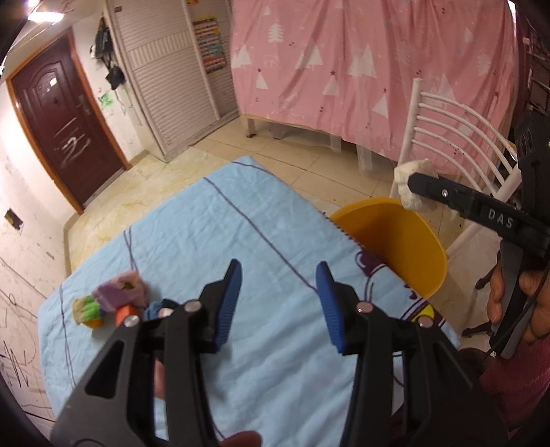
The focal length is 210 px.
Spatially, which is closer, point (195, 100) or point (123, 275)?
point (123, 275)

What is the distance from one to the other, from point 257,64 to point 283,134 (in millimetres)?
677

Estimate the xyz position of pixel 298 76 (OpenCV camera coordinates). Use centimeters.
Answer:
(13.8, -95.5, 120.4)

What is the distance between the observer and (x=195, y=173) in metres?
1.667

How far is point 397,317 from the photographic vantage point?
0.519ft

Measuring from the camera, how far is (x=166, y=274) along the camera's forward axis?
8.76 inches

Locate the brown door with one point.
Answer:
(58, 117)

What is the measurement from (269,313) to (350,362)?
0.087m

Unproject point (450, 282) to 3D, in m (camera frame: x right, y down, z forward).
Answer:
(0.878, 0.335, 0.777)

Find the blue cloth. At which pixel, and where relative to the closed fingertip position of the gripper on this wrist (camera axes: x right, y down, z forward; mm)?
(193,220), offset (-116, -30, 143)

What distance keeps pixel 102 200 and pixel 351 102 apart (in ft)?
8.260

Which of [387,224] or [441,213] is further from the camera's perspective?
[441,213]

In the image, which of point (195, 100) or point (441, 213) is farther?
point (195, 100)

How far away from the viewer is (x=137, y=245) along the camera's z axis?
25.7 cm

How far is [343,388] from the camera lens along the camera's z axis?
4.95 inches

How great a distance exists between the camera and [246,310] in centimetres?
18.7

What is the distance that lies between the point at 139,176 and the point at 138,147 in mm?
514

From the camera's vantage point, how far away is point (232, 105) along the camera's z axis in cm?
222.9

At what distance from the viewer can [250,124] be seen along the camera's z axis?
71.88 inches
